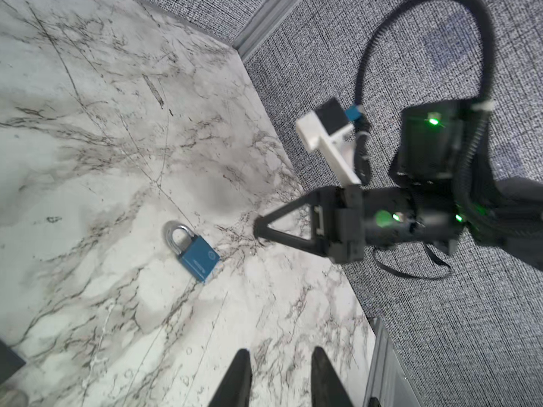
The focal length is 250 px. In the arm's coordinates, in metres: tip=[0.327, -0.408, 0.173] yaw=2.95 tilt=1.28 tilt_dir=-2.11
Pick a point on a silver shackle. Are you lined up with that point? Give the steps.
Silver shackle: pixel (175, 248)
Going straight down, the gripper lands at: (101, 395)
Error right in the picture: about 0.024 m
Error up in the picture: about 0.125 m
Picture right, in the arm's axes = (cos(yaw), sin(yaw)) = (cos(2.95), sin(2.95)) = (-0.982, 0.190)
Picture up, in the arm's axes = (-sin(yaw), cos(yaw)) = (-0.190, -0.982)
Move = error right * picture right + error up * picture up = 0.024 * (-0.982, 0.190) + 0.125 * (-0.190, -0.982) = (-0.047, -0.118) m
New position = tip + move = (0.327, -0.408) + (-0.047, -0.118) = (0.280, -0.526) m
Length of the move = sqrt((-0.047)^2 + (-0.118)^2) = 0.127 m
Lined up (within 0.02 m)? 0.127 >= 0.02, so no
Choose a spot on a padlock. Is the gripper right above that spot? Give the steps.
Padlock: pixel (198, 257)
Going straight down, the gripper lands at: (101, 395)
Error right in the picture: about 0.044 m
Error up in the picture: about 0.119 m
Picture right, in the arm's axes = (cos(yaw), sin(yaw)) = (cos(2.95), sin(2.95)) = (-0.982, 0.190)
Picture up, in the arm's axes = (-sin(yaw), cos(yaw)) = (-0.190, -0.982)
Move = error right * picture right + error up * picture up = 0.044 * (-0.982, 0.190) + 0.119 * (-0.190, -0.982) = (-0.066, -0.108) m
New position = tip + move = (0.327, -0.408) + (-0.066, -0.108) = (0.261, -0.516) m
Length of the move = sqrt((-0.066)^2 + (-0.108)^2) = 0.127 m
Lined up (within 0.02 m)? 0.127 >= 0.02, so no
